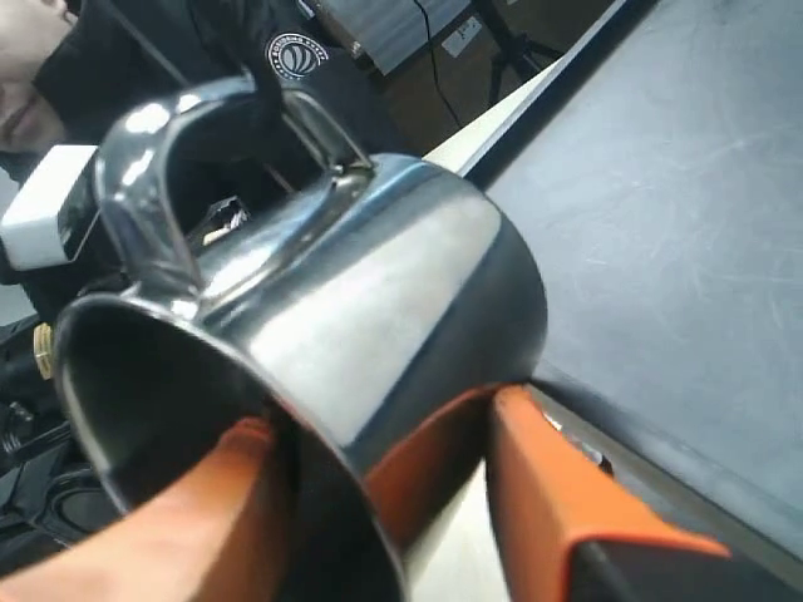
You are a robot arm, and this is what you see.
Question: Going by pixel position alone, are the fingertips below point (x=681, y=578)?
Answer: No.

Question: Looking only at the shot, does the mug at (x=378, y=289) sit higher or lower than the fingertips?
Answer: In the shot, the mug at (x=378, y=289) appears higher than the fingertips.

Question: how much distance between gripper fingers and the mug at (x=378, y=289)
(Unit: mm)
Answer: Estimated at 35 mm.

